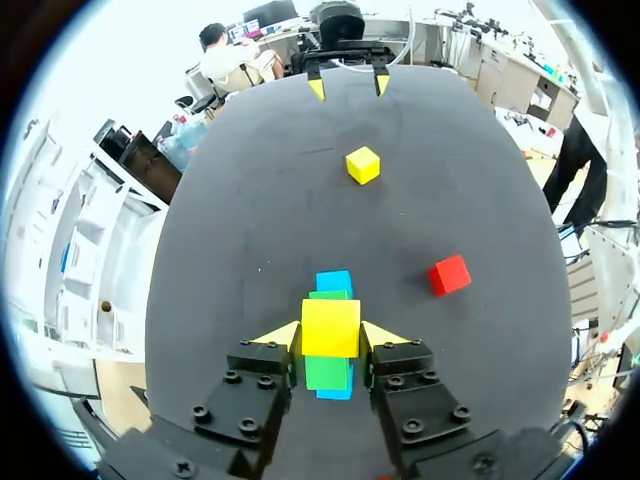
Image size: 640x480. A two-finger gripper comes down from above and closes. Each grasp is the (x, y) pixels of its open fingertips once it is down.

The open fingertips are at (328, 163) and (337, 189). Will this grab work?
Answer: No

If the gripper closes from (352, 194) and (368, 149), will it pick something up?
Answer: Yes

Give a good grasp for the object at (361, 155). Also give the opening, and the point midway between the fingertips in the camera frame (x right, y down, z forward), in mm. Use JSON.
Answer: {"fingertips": [[342, 176], [384, 164]], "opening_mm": 59, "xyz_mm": [45, -98, 262]}

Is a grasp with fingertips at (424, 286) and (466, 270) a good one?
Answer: Yes

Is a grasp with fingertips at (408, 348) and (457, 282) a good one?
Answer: No

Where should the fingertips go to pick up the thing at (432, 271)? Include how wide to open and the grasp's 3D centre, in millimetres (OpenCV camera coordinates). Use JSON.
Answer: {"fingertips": [[420, 285], [468, 271]], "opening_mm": 60, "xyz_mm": [121, 35, 194]}

